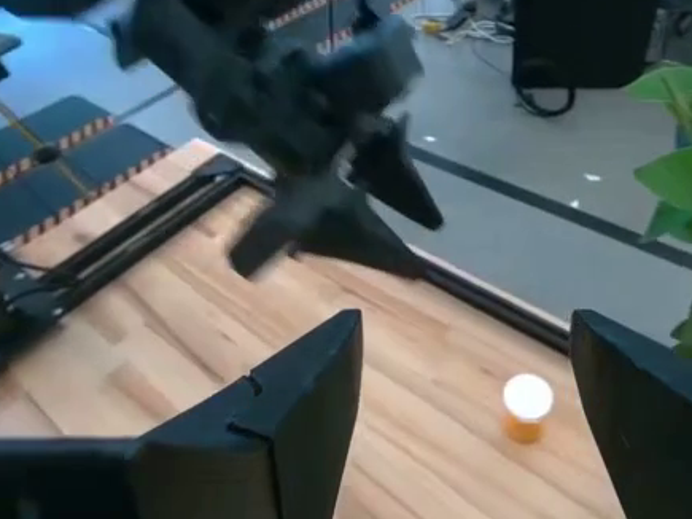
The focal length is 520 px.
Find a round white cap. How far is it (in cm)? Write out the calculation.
Location: (528, 397)
Edge pixels: (503, 398), (552, 398)
Size in the image = 552 − 503 = 49 px
True size ≈ 4.5 cm
Distance from the camera = focal length × true size ÷ size in the image = 520 × 4.5 ÷ 49 = 47.8 cm
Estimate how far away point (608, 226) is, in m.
1.849
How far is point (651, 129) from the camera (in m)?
2.207
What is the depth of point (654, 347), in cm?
8.5
